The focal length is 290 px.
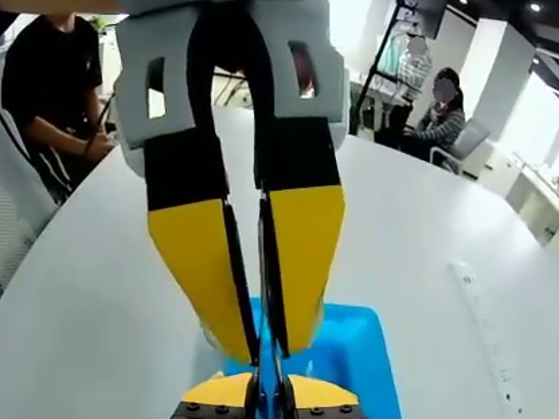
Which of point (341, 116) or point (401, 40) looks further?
point (401, 40)

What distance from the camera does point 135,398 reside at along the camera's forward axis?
156 millimetres

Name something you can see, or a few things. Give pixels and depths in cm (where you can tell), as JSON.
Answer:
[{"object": "thin metal tweezers", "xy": [260, 322]}, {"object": "blue container", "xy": [364, 363], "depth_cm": 20.1}]

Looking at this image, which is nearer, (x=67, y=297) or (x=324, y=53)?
(x=324, y=53)

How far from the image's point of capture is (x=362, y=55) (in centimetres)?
343.7

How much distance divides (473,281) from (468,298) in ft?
0.183

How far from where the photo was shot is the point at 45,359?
148 millimetres

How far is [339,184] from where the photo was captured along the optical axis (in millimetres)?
77

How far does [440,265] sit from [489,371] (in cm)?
18.2

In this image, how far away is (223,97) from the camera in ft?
10.065

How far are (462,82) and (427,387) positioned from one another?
14.081 feet

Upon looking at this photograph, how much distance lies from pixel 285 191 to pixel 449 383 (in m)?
0.299

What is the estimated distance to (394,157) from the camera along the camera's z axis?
70.2 cm

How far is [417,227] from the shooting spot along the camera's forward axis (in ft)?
1.471

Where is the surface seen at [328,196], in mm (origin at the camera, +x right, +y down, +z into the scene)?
(13, -4, 76)

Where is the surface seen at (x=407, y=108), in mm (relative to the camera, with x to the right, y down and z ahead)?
(1024, -846, 2031)

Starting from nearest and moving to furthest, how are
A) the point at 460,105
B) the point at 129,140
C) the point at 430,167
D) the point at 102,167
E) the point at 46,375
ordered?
the point at 129,140, the point at 46,375, the point at 102,167, the point at 430,167, the point at 460,105

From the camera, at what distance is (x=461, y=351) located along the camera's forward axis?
0.854ft
